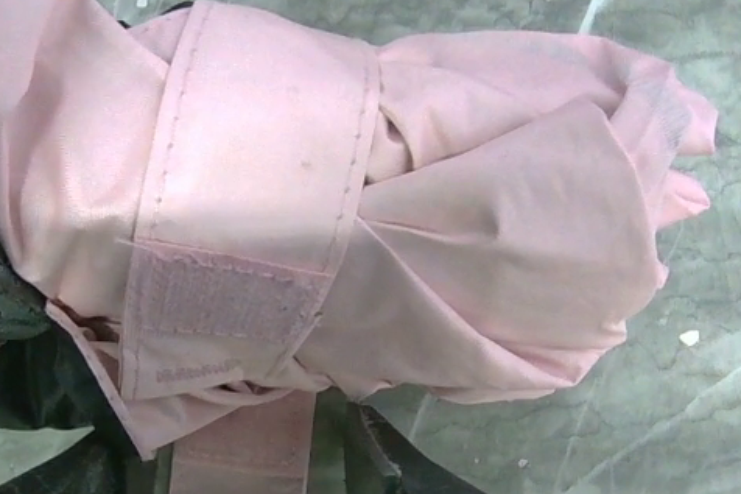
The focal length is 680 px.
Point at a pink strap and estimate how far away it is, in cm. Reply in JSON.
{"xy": [243, 457], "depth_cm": 15.1}
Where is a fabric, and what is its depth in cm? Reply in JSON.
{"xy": [304, 211], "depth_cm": 9.6}
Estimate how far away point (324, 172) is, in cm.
9.5
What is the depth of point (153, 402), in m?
0.12
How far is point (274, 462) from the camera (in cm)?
15.1
